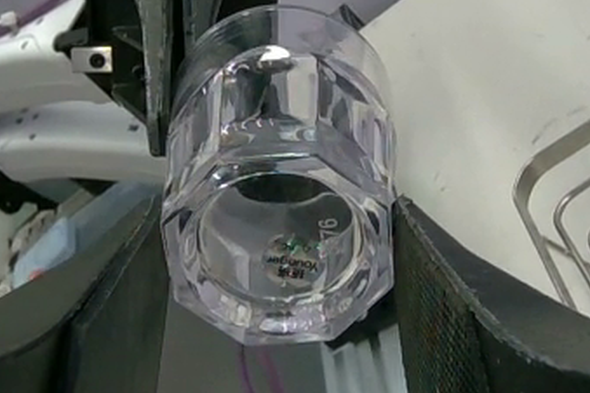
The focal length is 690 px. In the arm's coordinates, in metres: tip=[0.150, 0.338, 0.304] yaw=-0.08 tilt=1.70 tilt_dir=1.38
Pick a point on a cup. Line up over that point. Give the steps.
Cup: at (279, 183)
Where the gripper would land: (277, 194)
Error right in the picture ≈ 0.010 m
Error up in the picture ≈ -0.011 m
Picture right, in the arm's axes = (cos(yaw), sin(yaw)) = (cos(-0.08), sin(-0.08)) = (0.997, -0.080)
Picture up, in the arm's axes = (-sin(yaw), cos(yaw)) = (0.080, 0.997)
Move = error right × picture right + error up × picture up = 0.010 × (0.997, -0.080) + (-0.011) × (0.080, 0.997) = (0.009, -0.012) m
Target = tip + move = (0.150, 0.338) + (0.009, -0.012) = (0.159, 0.326) m
Distance to move = √(0.009² + (-0.012)²) = 0.015 m
Lined up to begin with (within 0.02 m)? 0.015 < 0.02, so yes
